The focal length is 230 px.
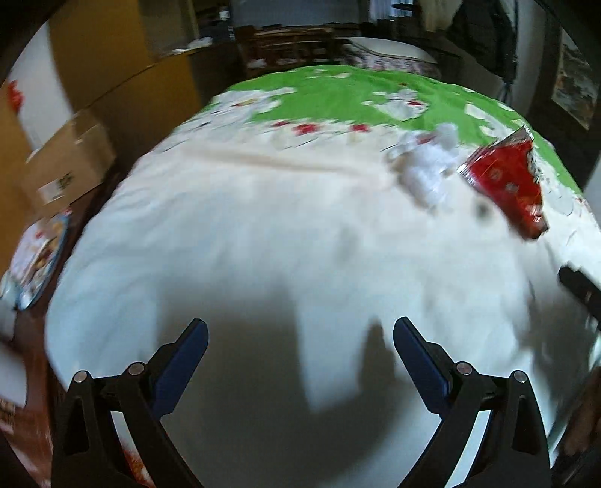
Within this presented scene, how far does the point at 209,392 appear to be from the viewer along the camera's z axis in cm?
11.1

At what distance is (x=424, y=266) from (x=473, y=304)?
46 millimetres

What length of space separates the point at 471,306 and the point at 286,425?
0.454 ft

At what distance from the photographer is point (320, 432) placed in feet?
0.316

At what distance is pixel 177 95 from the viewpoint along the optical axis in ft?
1.860

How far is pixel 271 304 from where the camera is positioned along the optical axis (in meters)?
0.140

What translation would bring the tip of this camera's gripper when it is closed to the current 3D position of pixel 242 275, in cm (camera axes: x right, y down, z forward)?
(-4.0, -2.1, 2.2)

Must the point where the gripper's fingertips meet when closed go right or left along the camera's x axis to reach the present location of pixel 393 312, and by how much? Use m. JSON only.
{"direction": "right", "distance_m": 0.056}

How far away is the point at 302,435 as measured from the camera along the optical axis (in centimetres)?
9.6

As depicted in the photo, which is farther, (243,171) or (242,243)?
(243,171)

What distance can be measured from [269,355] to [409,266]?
4.21 inches

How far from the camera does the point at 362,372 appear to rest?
4.44 inches

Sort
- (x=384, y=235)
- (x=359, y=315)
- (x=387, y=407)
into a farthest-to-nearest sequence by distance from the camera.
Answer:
(x=384, y=235) → (x=359, y=315) → (x=387, y=407)

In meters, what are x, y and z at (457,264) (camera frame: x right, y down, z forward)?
(0.113, 0.007, 0.141)

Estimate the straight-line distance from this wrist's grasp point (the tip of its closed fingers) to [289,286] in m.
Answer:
0.023

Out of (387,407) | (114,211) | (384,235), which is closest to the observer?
(387,407)

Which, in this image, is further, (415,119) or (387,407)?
(415,119)

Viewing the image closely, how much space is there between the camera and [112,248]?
0.178 m

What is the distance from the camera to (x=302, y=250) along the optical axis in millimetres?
160

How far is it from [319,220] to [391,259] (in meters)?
0.061

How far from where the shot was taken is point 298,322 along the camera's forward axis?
0.132m

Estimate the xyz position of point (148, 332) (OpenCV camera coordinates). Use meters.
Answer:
(-0.110, 0.055, 0.132)

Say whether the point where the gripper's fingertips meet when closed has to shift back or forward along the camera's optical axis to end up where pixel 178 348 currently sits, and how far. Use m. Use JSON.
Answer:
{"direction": "back", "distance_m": 0.051}

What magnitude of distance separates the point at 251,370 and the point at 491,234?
21.5cm

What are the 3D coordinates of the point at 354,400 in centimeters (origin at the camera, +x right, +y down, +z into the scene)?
(2.8, 7.9, 10.5)

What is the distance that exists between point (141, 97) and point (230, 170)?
2.379ft

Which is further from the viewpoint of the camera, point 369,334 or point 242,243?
point 242,243
